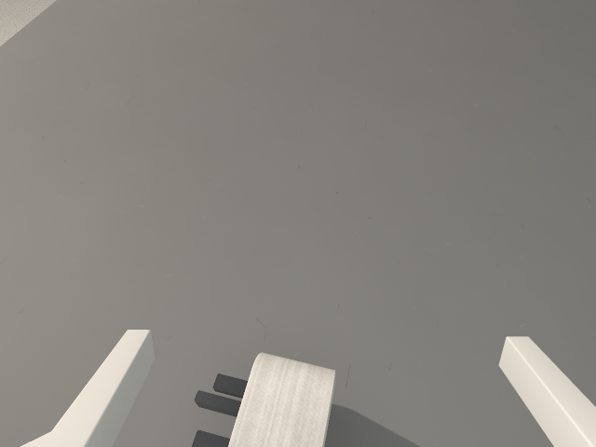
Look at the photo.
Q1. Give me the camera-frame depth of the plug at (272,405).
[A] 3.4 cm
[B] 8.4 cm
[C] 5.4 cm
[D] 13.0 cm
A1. D

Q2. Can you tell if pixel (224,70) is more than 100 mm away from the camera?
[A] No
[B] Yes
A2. B

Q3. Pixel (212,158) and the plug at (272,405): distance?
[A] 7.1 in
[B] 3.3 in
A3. A

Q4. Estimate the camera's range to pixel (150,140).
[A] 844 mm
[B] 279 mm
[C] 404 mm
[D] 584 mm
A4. B

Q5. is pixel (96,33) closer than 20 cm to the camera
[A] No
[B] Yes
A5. A

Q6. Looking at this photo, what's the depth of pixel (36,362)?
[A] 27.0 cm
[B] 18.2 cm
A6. B

